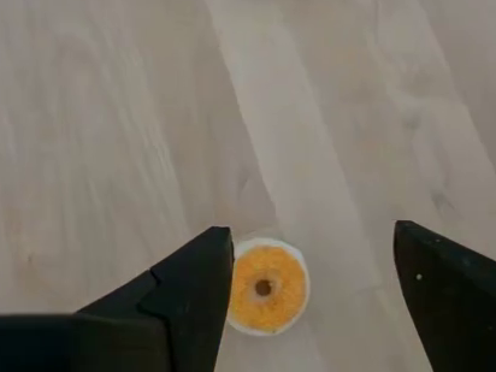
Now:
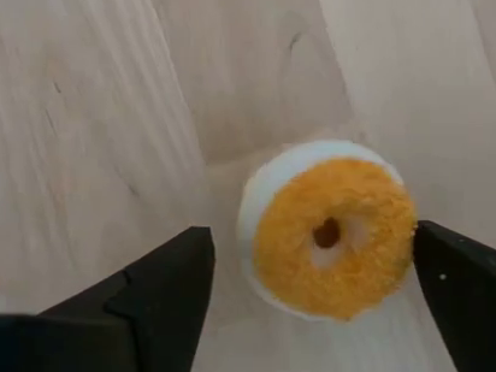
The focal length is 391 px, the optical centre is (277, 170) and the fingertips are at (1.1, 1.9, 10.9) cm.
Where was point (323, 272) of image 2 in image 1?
[257, 305]
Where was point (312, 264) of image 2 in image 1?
[250, 301]
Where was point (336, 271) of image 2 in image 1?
[263, 301]
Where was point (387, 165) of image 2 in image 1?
[289, 249]
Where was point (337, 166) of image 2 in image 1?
[262, 249]
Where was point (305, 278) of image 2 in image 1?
[246, 308]
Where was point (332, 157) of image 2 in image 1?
[263, 245]
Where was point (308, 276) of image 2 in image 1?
[249, 304]
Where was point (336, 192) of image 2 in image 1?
[265, 263]
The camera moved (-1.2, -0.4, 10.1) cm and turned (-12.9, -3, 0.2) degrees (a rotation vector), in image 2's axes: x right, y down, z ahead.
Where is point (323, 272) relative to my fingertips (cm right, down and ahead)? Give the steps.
Match in image 1: (257, 305)
Lens distortion: small
Without the rotation = (257, 305) rotated by (12.9, 3, -0.2) degrees = (278, 212)
Shift in y = 212 - 272 = -60 px
Pixels from centre = 212 - 170 = 42 px
Depth = (focal length * move down - pixels from centre * move ahead) / shift = (391 * (-0.4) - 42 * 10.1) / (-60) = (-156.4 - 424.2) / (-60) = -580.6 / (-60) = 9.7 cm
Right of the camera = (x - centre x) * depth / focal length = (323 - 277) * 9.7 / 391 = 1.1 cm
Down from the camera = (y - centre y) * depth / focal length = (272 - 170) * 9.7 / 391 = 2.5 cm
Offset = (right, down, depth) - fingertips = (1.1, 2.5, 9.7) - (1.1, 1.9, 10.9) = (0.0, 0.6, -1.2) cm
Between the fingers? yes
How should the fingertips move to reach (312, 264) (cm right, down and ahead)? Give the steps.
Match in image 1: (250, 301)
Lens distortion: small
Without the rotation = (250, 301) rotated by (12.9, 3, -0.2) degrees = (272, 208)
Shift in y = 208 - 264 = -56 px
Pixels from centre = 208 - 170 = 38 px
Depth = (focal length * move down - pixels from centre * move ahead) / shift = (391 * (-0.4) - 38 * 10.1) / (-56) = (-156.4 - 383.8) / (-56) = -540.2 / (-56) = 9.6 cm
Right of the camera = (x - centre x) * depth / focal length = (312 - 277) * 9.6 / 391 = 0.9 cm
Down from the camera = (y - centre y) * depth / focal length = (264 - 170) * 9.6 / 391 = 2.3 cm
Offset = (right, down, depth) - fingertips = (0.9, 2.3, 9.6) - (1.1, 1.9, 10.9) = (-0.2, 0.4, -1.3) cm
Between the fingers? yes
